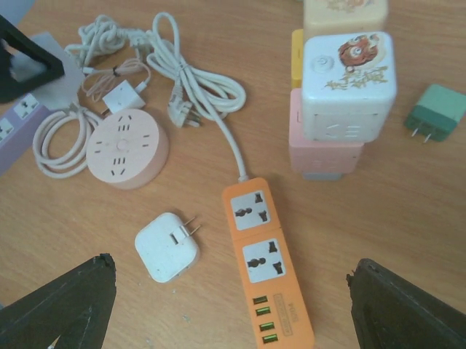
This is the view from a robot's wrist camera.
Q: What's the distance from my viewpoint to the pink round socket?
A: 0.345 m.
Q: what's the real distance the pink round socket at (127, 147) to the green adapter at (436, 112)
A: 0.333 m.
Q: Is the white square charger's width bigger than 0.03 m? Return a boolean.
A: True
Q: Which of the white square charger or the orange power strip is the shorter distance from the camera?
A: The orange power strip.
